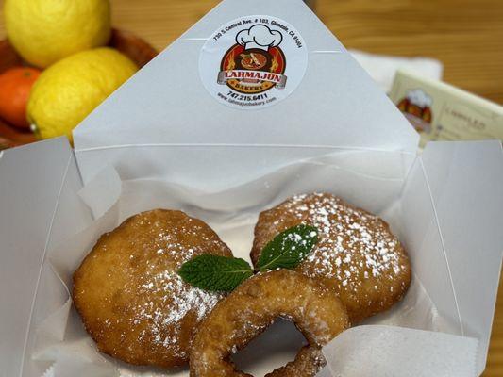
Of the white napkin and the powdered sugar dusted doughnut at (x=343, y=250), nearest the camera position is the powdered sugar dusted doughnut.
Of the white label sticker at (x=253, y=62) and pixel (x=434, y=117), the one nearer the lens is the white label sticker at (x=253, y=62).
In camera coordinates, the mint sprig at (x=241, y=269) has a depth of 40.7 cm.
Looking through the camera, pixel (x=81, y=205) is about 43.0 cm away.
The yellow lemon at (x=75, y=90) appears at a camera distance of 44.6 cm.
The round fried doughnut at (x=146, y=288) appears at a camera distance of 39.8 cm.
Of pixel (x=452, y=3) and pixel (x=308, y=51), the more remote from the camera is pixel (x=452, y=3).
